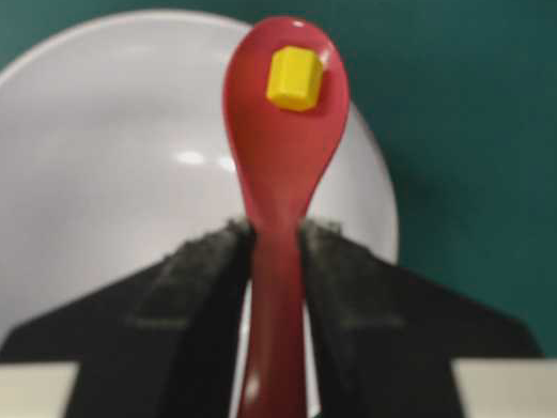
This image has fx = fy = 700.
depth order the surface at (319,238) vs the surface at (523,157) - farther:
The surface at (523,157).
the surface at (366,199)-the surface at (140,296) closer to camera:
The surface at (140,296).
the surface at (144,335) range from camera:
0.087 meters.
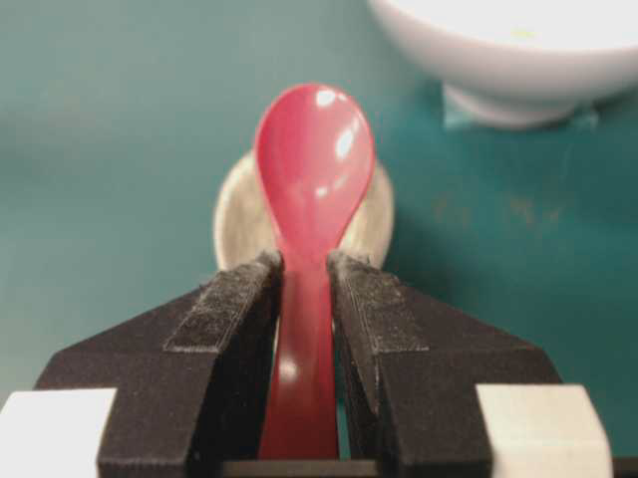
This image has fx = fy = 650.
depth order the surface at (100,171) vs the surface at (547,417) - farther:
The surface at (100,171).
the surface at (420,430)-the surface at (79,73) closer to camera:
The surface at (420,430).
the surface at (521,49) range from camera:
0.208 meters.
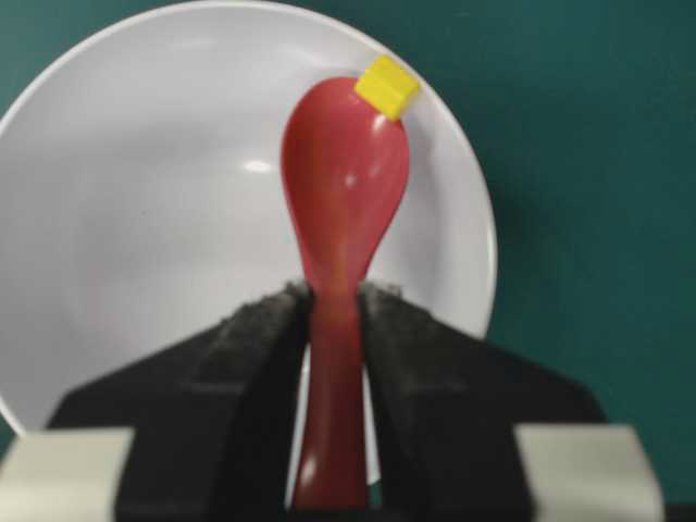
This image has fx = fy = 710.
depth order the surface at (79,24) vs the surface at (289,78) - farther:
The surface at (79,24).
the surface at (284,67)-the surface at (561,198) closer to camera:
The surface at (284,67).
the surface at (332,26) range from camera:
0.214 meters.
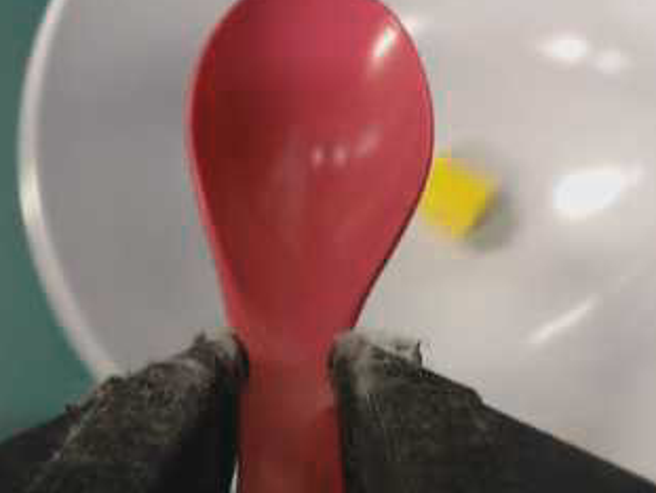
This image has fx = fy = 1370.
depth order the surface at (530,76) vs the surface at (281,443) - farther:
The surface at (530,76).
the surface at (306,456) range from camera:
0.138 meters.
